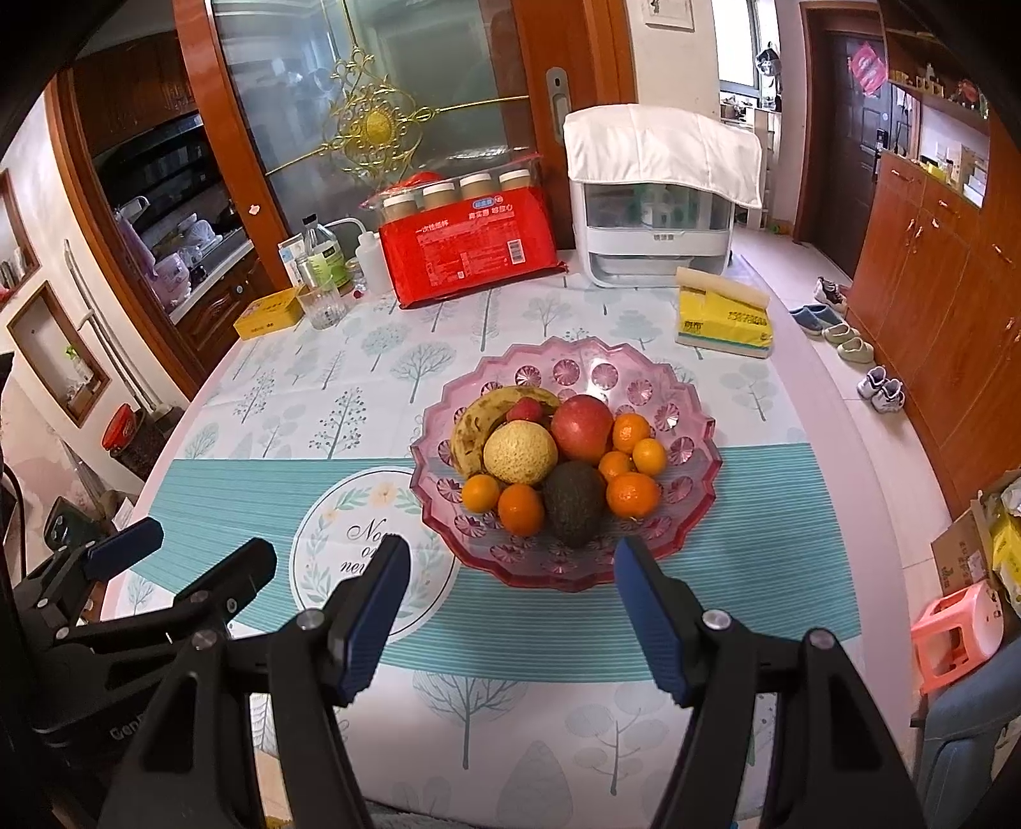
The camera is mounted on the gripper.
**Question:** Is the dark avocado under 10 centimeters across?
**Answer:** Yes.

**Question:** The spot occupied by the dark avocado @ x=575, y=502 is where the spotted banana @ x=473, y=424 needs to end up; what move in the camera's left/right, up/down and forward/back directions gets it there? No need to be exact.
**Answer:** 9 centimeters right / 7 centimeters down / 6 centimeters back.

